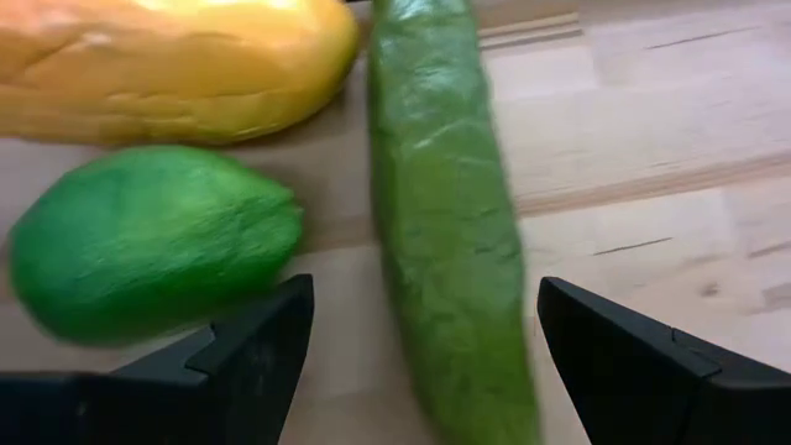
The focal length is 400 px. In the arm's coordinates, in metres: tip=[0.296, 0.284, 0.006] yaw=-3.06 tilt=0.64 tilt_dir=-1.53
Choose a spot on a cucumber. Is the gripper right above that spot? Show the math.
Cucumber: pixel (451, 223)
Going straight down, the gripper lands at: (435, 295)
Error right in the picture ≈ 0.003 m
Error up in the picture ≈ 0.016 m
Picture right, in the arm's axes = (cos(yaw), sin(yaw)) = (cos(-3.06), sin(-3.06)) = (-0.997, -0.082)
Picture up, in the arm's axes = (-sin(yaw), cos(yaw)) = (0.082, -0.997)
Move = error right × picture right + error up × picture up = 0.003 × (-0.997, -0.082) + 0.016 × (0.082, -0.997) = (-0.002, -0.016) m
Goal = tip + move = (0.296, 0.284) + (-0.002, -0.016) = (0.294, 0.268) m
Distance to move = √((-0.002)² + (-0.016)²) = 0.016 m
Lined up (within 0.02 m)? 0.016 < 0.02, so yes
